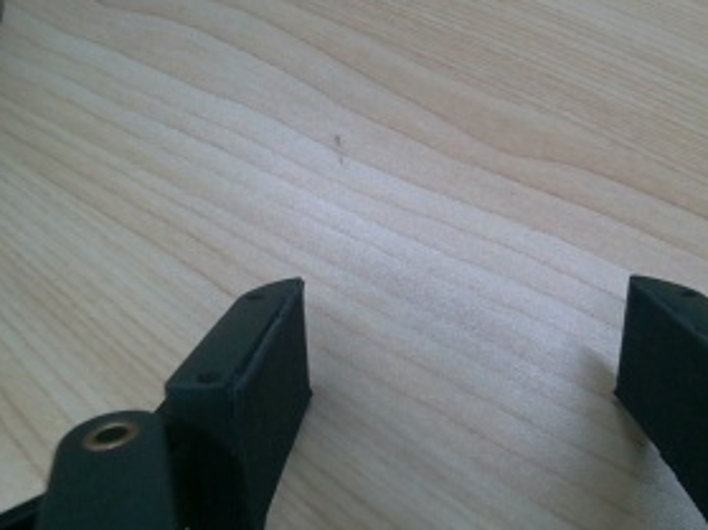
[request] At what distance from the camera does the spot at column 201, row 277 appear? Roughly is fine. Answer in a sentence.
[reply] The camera is separated from the spot at column 201, row 277 by 12 centimeters.
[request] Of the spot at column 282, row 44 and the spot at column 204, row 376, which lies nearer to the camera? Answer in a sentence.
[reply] Of the spot at column 282, row 44 and the spot at column 204, row 376, the one in front from the camera's view is the spot at column 204, row 376.
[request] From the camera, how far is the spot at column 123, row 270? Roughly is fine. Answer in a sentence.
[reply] From where the picture was taken, the spot at column 123, row 270 is about 13 centimeters away.
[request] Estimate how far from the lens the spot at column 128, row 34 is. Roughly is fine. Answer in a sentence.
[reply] The camera sees the spot at column 128, row 34 at a depth of 17 centimeters.
